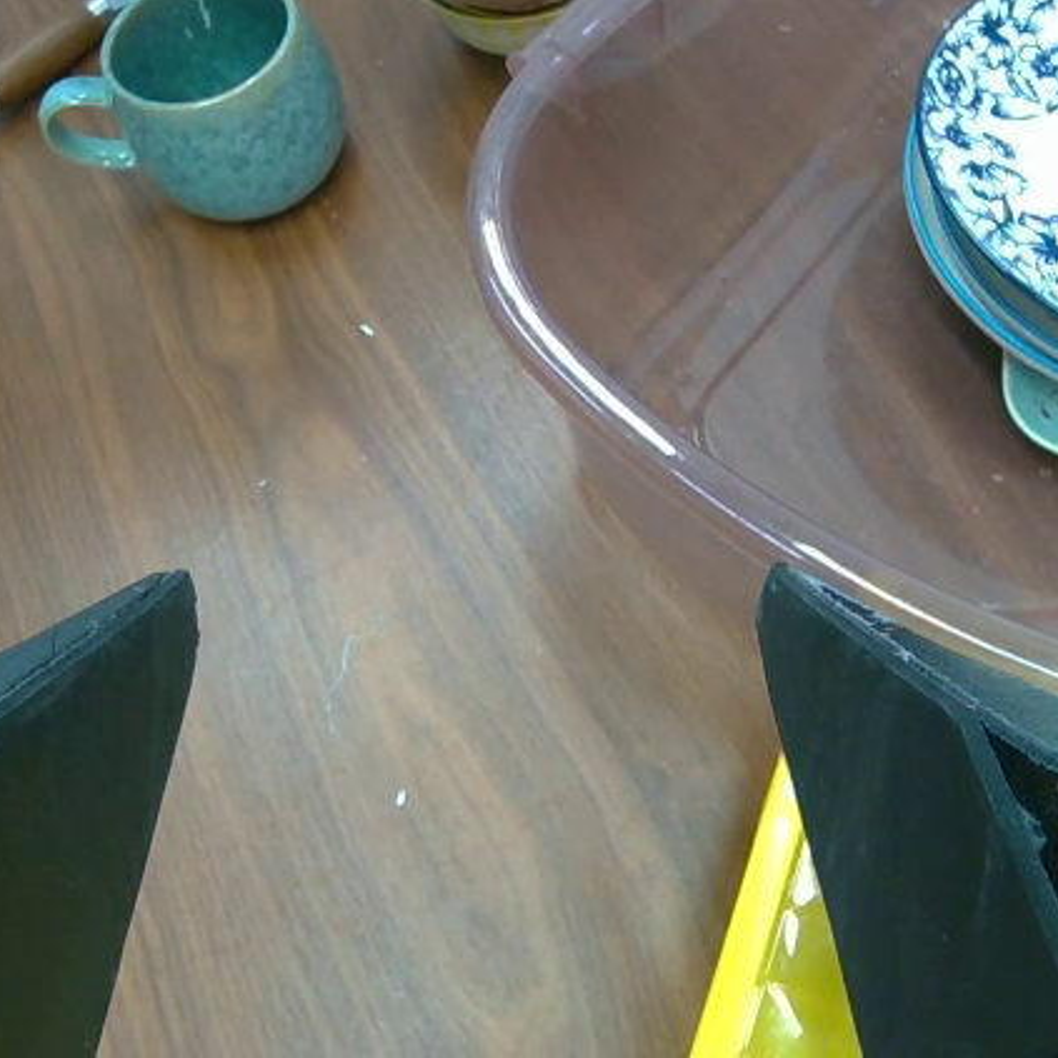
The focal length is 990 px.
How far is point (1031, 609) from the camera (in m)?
0.375
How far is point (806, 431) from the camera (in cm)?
41.9
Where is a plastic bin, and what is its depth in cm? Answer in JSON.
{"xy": [704, 271], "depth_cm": 45.9}
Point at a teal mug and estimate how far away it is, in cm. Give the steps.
Location: (231, 101)
Edge pixels: (118, 16), (300, 198)
Size in the image = sqrt((300 - 118)^2 + (198 - 16)^2) = 257 px
True size ≈ 11.7 cm
Depth = focal length * true size / size in the image = 990 * 11.7 / 257 = 45.1 cm
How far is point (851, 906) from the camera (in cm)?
11.2
